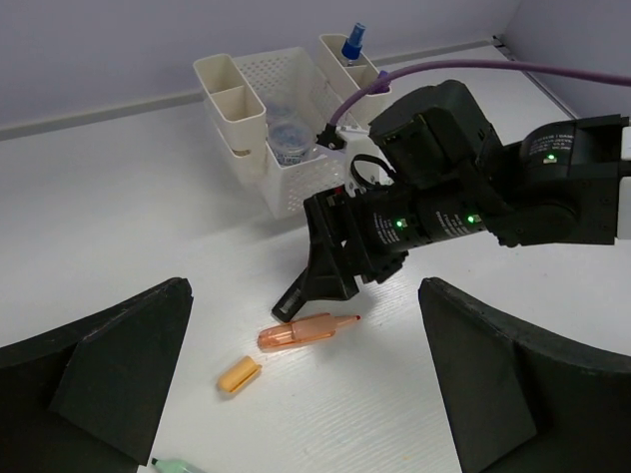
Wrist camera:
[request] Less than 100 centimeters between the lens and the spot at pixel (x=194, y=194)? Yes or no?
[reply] Yes.
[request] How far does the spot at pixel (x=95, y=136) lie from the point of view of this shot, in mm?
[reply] I'd say 540 millimeters.
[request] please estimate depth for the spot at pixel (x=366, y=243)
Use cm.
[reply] The spot at pixel (x=366, y=243) sits about 35.3 centimeters away.
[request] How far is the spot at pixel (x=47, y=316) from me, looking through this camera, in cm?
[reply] About 40.2 centimeters from the camera.
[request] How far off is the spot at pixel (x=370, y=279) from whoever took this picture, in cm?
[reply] The depth is 35.9 centimeters.
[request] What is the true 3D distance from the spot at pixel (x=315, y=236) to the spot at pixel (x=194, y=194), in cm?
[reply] Around 21.9 centimeters.
